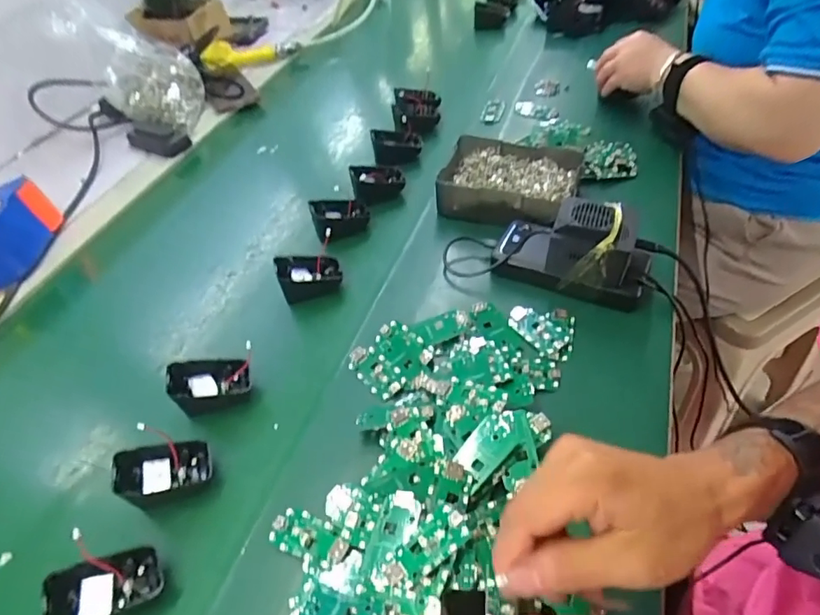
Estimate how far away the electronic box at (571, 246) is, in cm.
51.9
